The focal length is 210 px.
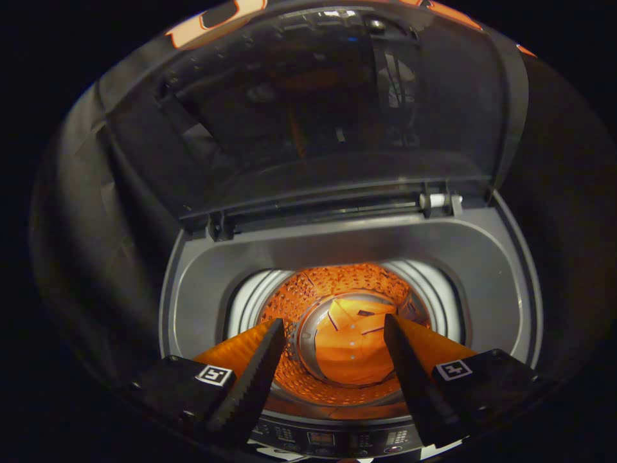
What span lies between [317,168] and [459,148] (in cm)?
14.1

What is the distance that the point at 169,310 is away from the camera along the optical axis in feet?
0.60

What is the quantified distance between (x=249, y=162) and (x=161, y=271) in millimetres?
635

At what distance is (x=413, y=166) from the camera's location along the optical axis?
16.5 centimetres

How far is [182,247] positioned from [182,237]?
0.57 inches

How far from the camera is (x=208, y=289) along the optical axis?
222 mm

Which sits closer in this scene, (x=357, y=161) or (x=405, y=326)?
(x=405, y=326)

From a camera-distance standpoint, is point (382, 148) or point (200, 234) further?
point (200, 234)

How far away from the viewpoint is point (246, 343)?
0.350 feet

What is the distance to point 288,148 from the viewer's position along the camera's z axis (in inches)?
6.78

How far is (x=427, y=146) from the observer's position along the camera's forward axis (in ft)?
0.49

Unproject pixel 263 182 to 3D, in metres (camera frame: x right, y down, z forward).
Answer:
(-0.045, -0.055, 0.196)

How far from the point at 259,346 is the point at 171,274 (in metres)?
0.17

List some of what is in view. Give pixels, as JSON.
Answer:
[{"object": "orange garment", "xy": [349, 344]}, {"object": "control panel", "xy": [333, 440]}, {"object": "perforated drum", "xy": [327, 289]}]

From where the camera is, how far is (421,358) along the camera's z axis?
7.3 centimetres

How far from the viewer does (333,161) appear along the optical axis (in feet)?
0.57

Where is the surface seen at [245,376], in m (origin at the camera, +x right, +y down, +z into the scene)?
(-0.033, 0.078, 0.070)

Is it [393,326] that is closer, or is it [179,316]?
[393,326]
